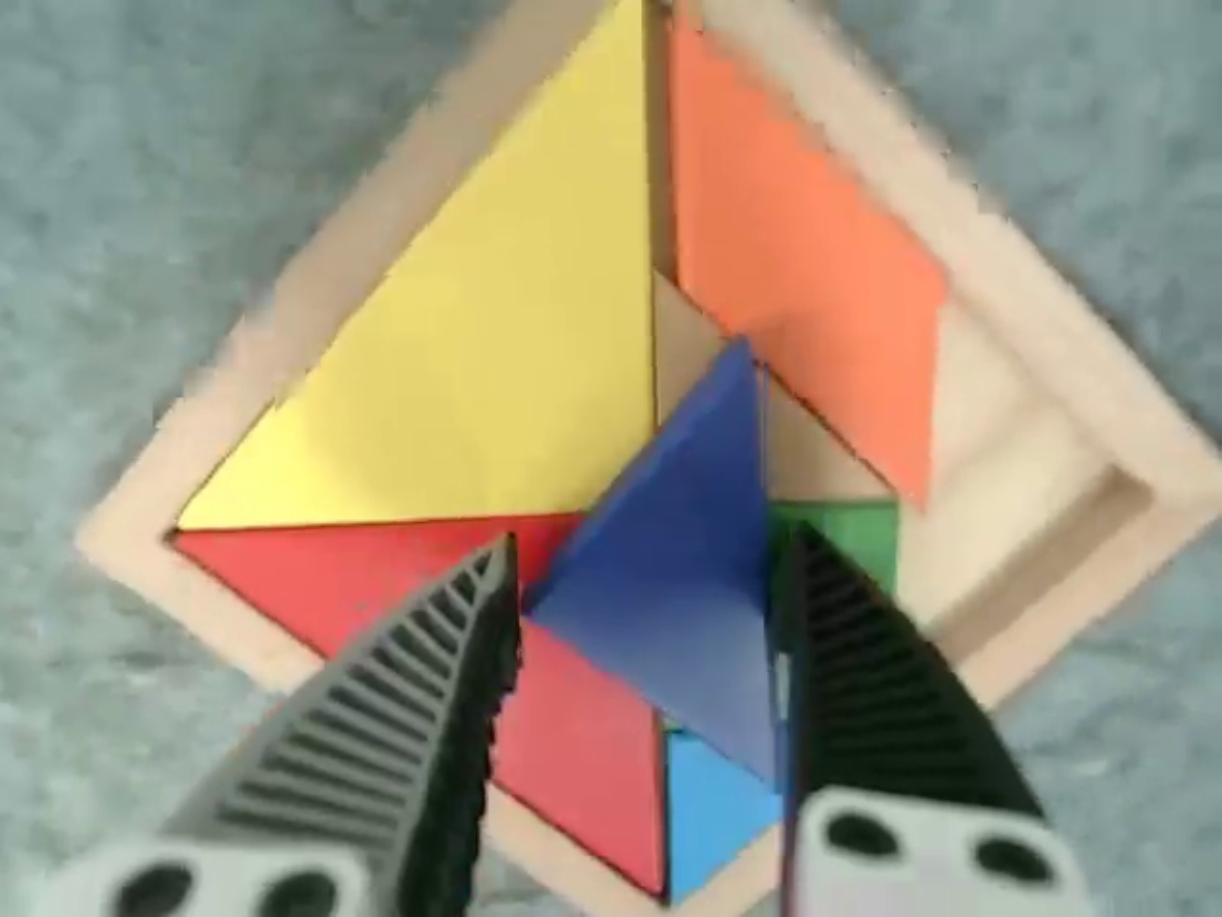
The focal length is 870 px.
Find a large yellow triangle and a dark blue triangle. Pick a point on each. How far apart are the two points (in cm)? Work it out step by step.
Large yellow triangle: at (480, 362), depth ≈ 11.2 cm
Dark blue triangle: at (667, 593), depth ≈ 11.5 cm
Gap in the image plane ≈ 3.9 cm
Depth gap = 11.5 - 11.2 = 0.3 cm
Distance = √(gap in the image plane² + depth gap²) = √(3.9² + 0.3²) = 3.9 cm
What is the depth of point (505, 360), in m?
0.11
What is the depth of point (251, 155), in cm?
11.1
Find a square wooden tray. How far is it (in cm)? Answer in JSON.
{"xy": [1129, 499], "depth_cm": 12.0}
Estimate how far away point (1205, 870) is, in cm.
14.8
